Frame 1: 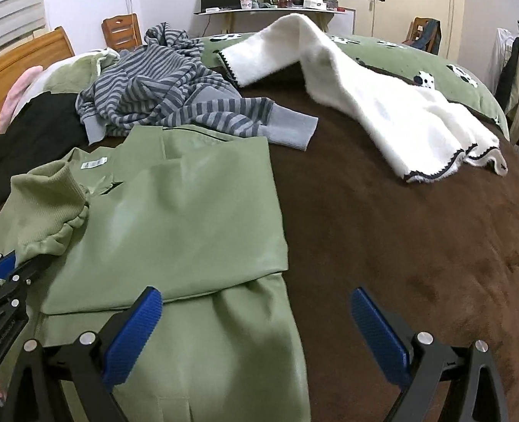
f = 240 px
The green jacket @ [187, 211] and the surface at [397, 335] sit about 21.2 cm from each other.
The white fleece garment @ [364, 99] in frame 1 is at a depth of 36.8 cm.
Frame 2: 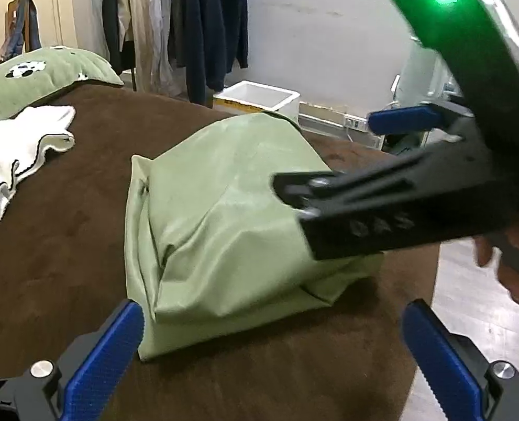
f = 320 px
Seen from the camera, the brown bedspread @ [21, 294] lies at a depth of 33.7 cm.
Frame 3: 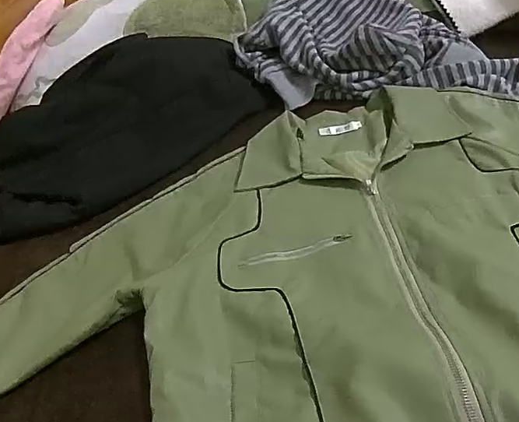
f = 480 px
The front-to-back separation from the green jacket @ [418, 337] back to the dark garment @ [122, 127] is 42.4 cm.
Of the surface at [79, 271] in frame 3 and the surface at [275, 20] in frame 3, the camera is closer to the surface at [79, 271] in frame 3.
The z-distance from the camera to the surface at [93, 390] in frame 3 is 46.8 cm.
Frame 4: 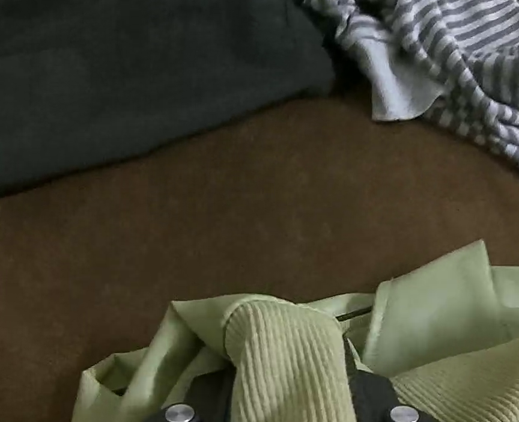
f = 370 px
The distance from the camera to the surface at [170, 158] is 24.6 cm.
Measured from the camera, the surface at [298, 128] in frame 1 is 36.6 cm away.
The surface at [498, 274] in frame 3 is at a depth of 42.1 cm.
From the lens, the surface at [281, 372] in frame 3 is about 41.2 cm away.
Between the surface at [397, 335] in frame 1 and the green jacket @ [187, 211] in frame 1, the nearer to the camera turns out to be the surface at [397, 335] in frame 1.
